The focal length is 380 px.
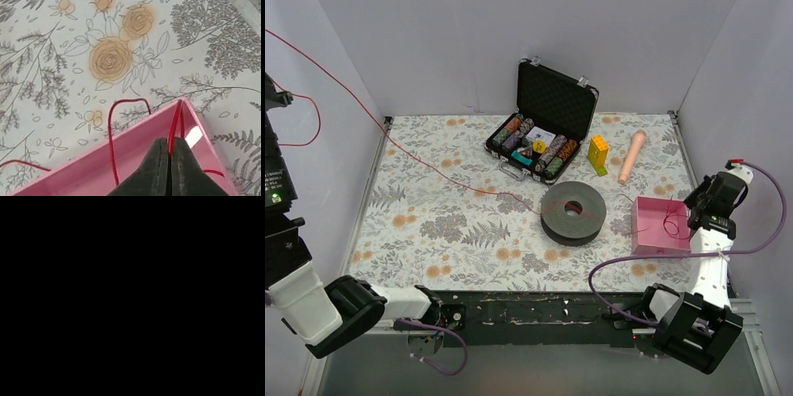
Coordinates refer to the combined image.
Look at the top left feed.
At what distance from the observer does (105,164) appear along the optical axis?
297mm

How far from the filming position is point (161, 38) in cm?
31.9

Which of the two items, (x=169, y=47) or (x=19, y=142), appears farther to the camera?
(x=19, y=142)

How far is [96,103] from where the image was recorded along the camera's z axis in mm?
328

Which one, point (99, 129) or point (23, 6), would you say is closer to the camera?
point (99, 129)

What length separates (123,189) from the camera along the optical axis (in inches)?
3.66

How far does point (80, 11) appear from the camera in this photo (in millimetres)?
347

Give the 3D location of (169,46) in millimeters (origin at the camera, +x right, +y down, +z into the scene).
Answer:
(33, -43, 315)

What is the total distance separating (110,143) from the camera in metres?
0.24

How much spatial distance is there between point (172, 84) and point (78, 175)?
0.338ft

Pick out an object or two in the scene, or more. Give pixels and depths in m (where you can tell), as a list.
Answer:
- wire (110, 138)
- pink box (79, 186): 0.312 m

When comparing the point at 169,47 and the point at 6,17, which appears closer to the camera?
the point at 169,47

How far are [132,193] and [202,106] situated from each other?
217 mm

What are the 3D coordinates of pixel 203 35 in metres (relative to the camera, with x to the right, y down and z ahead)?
(0.060, -0.051, 0.307)

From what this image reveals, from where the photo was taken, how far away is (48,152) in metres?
0.34

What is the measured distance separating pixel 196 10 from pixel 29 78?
162 millimetres

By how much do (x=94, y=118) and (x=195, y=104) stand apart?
0.09m

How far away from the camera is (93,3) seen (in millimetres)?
344
